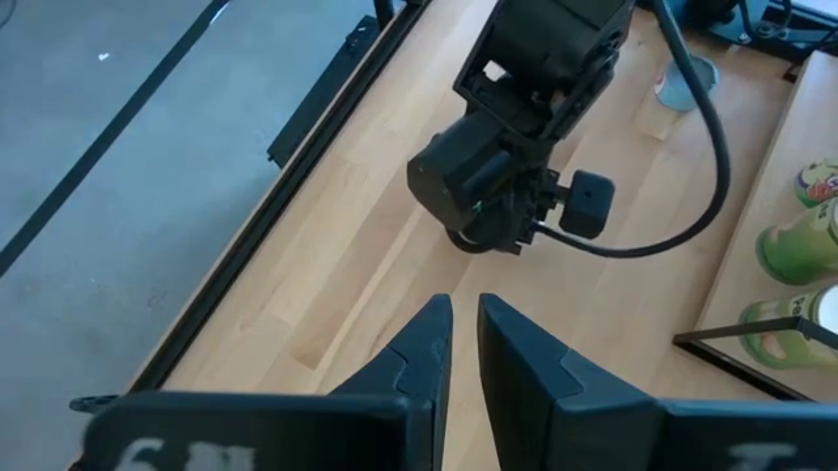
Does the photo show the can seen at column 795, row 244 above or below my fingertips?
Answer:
above
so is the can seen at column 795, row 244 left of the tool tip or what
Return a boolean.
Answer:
false
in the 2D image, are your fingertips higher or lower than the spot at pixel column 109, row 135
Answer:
lower
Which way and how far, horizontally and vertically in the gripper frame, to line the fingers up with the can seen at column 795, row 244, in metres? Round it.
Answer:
0.34 metres to the right, 0.08 metres down
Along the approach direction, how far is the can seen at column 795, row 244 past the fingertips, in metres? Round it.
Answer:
0.28 metres
